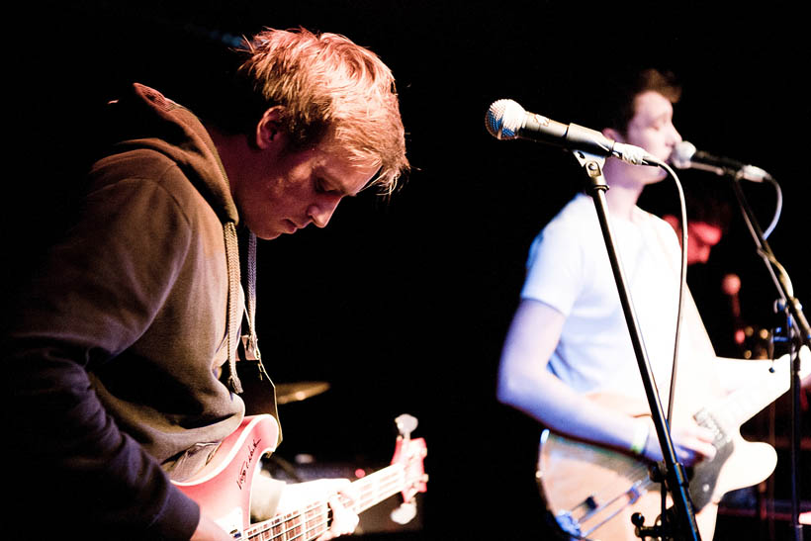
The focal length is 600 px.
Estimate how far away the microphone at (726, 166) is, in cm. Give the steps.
Edges: (671, 157), (770, 175)
Actual size across the line of sight: about 38.6 cm
Size in pixels = sqrt((770 - 671)^2 + (175 - 157)^2) = 101 px
Distance from the camera = focal length * actual size / size in pixels = 600 * 38.6 / 101 = 229.3 cm
